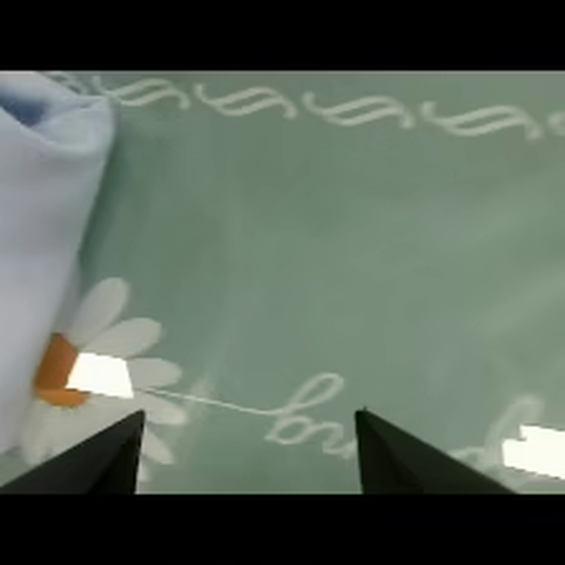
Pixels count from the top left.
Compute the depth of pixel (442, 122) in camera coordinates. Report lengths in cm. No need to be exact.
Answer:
17 centimeters
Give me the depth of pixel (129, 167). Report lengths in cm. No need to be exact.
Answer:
21 centimeters
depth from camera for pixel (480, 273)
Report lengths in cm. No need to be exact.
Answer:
19 centimeters
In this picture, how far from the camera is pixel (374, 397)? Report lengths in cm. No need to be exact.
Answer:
22 centimeters
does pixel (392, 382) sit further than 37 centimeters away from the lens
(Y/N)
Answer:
N
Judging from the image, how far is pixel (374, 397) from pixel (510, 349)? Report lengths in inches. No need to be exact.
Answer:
2 inches
